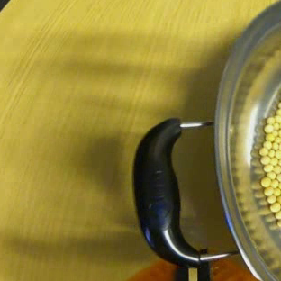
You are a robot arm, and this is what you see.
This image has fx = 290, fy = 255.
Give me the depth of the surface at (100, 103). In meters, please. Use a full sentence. The camera is separated from the surface at (100, 103) by 0.231 m.
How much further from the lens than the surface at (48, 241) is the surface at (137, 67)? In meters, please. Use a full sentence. Relative to the camera, the surface at (137, 67) is deeper than the surface at (48, 241) by 0.047 m.
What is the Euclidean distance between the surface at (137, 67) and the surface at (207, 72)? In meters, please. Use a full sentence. Measured in 3D, the distance from the surface at (137, 67) to the surface at (207, 72) is 0.060 m.
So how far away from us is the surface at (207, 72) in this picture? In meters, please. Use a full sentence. The scene depth at the surface at (207, 72) is 0.237 m.
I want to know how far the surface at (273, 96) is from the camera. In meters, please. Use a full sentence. The distance from the camera to the surface at (273, 96) is 0.213 m.
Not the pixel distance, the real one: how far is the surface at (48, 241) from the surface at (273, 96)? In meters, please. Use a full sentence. Going straight from the surface at (48, 241) to the surface at (273, 96) covers 0.215 m.
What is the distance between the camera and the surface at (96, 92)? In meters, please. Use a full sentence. The surface at (96, 92) lies at roughly 0.235 m from the camera.
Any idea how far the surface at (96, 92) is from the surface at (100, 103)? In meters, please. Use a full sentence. The distance of the surface at (96, 92) from the surface at (100, 103) is about 0.012 m.
